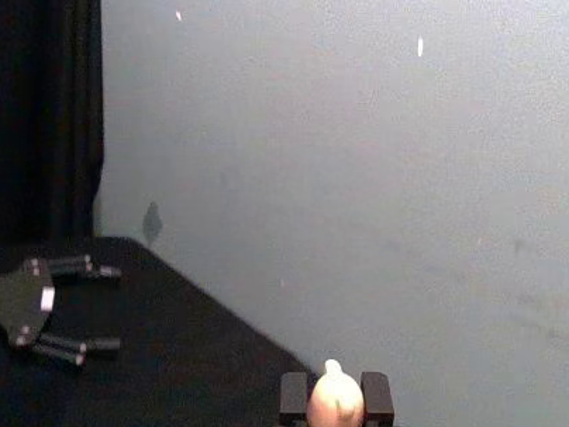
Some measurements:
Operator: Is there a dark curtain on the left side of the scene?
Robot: Yes
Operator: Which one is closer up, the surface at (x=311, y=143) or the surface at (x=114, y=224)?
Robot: the surface at (x=311, y=143)
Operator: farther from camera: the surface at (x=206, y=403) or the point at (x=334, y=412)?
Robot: the surface at (x=206, y=403)
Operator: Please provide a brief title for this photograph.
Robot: Robotic Workspace Beside a Grey Wall
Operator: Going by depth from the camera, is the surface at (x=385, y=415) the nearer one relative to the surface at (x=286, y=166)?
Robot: yes
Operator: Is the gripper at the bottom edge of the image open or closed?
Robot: Closed around an object
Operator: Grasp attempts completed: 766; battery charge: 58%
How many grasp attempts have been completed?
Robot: 766 grasp attempts
